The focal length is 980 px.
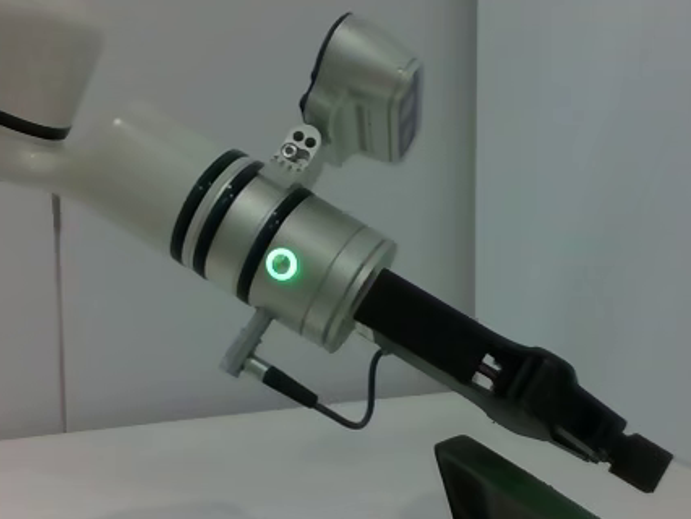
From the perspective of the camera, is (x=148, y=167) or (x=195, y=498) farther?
(x=195, y=498)

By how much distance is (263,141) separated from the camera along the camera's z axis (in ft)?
2.734

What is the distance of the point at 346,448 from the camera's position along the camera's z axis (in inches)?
29.15

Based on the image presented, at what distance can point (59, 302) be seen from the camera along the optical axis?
2.463 feet

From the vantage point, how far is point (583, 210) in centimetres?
79.3

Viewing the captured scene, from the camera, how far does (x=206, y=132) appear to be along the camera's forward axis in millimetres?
810

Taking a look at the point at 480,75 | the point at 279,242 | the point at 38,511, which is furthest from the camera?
the point at 480,75

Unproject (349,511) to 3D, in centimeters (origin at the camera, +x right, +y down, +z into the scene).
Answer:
(0.3, 15.7, 60.8)

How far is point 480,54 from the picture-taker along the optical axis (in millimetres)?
905

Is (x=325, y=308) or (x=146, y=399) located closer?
(x=325, y=308)

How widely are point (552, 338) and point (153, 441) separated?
0.342 m

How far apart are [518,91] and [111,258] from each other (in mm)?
374

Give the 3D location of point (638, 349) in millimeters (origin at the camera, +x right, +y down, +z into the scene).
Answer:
(224, 69, 745)

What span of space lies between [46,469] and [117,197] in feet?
1.092

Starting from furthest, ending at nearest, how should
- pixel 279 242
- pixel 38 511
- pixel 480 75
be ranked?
pixel 480 75, pixel 38 511, pixel 279 242

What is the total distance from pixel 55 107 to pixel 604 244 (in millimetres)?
487

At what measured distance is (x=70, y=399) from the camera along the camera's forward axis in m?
0.766

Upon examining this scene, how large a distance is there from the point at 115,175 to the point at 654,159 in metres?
0.443

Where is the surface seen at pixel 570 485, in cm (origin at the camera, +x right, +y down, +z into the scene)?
(15.3, 15.4, 66.1)

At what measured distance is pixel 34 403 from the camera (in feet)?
2.473

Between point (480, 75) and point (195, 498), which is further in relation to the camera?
point (480, 75)

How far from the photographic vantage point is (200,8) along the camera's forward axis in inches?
31.38

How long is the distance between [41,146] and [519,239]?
529 millimetres
